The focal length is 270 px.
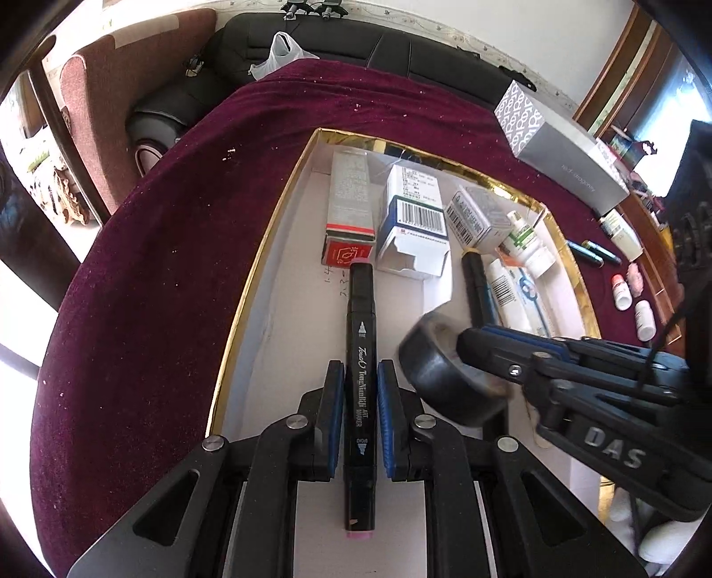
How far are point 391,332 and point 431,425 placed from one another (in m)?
0.078

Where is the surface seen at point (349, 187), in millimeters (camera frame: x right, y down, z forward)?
(-5, -71, 160)

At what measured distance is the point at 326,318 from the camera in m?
0.145

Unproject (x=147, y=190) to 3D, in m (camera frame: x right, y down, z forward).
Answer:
(-0.158, -0.083, 0.148)

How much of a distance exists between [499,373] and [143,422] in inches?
6.63

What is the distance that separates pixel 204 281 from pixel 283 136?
0.173 m

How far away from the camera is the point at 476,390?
9.4 cm

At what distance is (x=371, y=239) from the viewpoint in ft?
0.475

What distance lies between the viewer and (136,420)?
0.091m

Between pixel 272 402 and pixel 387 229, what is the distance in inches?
4.37

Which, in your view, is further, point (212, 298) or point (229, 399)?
point (212, 298)

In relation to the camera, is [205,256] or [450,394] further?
[205,256]

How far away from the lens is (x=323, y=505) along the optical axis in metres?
0.098

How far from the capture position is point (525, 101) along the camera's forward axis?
31.2 cm

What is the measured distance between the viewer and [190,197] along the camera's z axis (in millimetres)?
160

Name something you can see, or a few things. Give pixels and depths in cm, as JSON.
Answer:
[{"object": "gold-rimmed tray", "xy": [266, 249], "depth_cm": 11.5}, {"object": "black marker", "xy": [360, 356], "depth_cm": 12.2}]

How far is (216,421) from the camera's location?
77mm

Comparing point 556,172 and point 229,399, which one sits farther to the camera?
point 556,172
